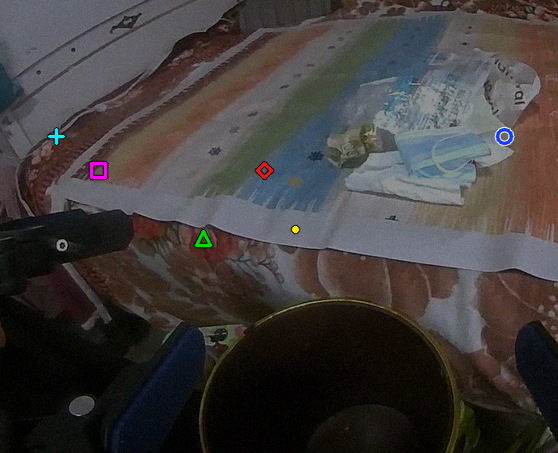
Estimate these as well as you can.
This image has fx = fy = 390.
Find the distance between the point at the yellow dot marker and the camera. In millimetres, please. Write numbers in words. four hundred twenty-three millimetres
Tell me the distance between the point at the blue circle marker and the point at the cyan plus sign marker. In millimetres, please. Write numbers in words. one thousand seventy-four millimetres
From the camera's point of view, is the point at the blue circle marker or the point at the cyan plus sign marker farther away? the point at the cyan plus sign marker
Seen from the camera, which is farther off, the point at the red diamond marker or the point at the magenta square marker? the point at the magenta square marker
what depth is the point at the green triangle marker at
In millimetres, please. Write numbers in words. four hundred eighty-eight millimetres
